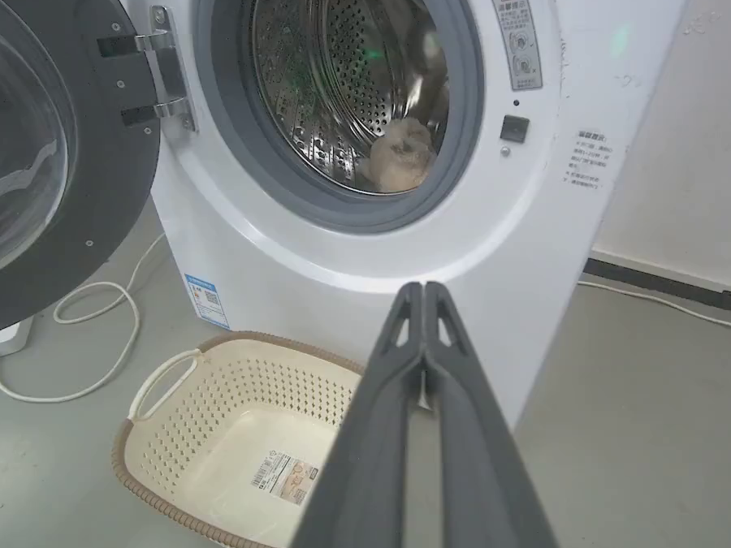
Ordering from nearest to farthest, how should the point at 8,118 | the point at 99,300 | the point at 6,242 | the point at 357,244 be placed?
the point at 8,118, the point at 6,242, the point at 357,244, the point at 99,300

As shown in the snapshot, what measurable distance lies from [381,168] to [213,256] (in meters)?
0.307

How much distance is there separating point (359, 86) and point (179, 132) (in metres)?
0.387

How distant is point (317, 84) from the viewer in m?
0.798

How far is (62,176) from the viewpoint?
39.7cm

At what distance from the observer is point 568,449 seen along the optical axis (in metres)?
0.601

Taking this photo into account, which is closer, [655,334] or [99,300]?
[655,334]

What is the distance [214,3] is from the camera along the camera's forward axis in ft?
1.395

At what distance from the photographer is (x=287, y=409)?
2.168 ft

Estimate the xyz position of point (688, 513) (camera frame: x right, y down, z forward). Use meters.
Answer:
(0.466, 0.350, 0.510)

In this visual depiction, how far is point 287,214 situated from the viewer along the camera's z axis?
555mm

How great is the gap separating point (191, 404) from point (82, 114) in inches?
15.11

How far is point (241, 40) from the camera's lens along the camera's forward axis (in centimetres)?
48.7

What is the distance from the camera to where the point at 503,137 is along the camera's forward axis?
35.5cm

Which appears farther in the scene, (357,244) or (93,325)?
(93,325)

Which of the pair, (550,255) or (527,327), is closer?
(550,255)

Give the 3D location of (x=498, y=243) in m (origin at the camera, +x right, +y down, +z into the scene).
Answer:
(0.138, -0.032, 0.403)

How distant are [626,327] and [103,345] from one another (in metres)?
1.058

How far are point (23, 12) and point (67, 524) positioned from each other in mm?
605

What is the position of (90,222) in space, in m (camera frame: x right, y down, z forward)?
(-0.321, -0.061, 0.498)

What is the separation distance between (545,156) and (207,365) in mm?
522

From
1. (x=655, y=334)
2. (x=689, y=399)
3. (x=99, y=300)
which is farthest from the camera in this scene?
(x=99, y=300)

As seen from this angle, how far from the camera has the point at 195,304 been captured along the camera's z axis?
78.0 cm
